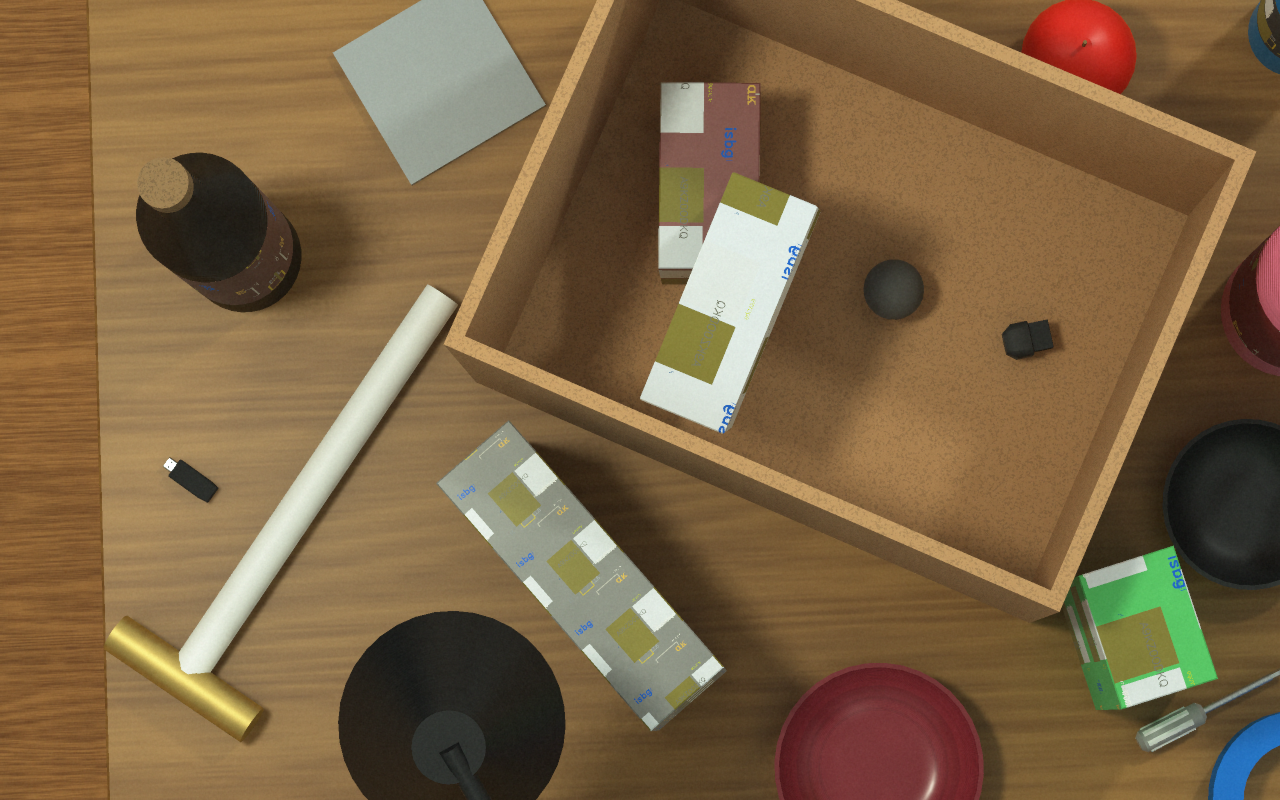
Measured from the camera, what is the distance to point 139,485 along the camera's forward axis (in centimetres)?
217.4

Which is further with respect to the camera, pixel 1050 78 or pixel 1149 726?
pixel 1149 726

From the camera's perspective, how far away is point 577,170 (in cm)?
214.1

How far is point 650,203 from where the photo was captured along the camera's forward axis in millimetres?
2176

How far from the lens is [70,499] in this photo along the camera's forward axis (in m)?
2.916

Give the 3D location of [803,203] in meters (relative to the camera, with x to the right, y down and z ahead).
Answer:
(0.100, -0.120, 1.993)

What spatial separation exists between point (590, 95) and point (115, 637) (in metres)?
0.477

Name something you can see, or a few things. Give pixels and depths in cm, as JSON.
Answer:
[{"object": "screwdriver", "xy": [1189, 718], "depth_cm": 211.6}, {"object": "box", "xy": [1137, 631], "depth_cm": 198.2}]

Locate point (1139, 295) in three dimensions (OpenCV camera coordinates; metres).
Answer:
(0.331, -0.069, 2.158)

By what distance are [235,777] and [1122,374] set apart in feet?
2.105

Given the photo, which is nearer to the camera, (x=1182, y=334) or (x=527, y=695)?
(x=527, y=695)

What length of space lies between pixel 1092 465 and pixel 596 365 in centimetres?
34.4

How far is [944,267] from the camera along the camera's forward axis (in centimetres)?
216.4

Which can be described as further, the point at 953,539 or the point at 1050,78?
the point at 953,539

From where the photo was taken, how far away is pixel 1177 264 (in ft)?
6.748

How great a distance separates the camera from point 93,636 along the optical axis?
9.525 feet

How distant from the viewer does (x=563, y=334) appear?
2.170m

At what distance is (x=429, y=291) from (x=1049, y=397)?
416mm
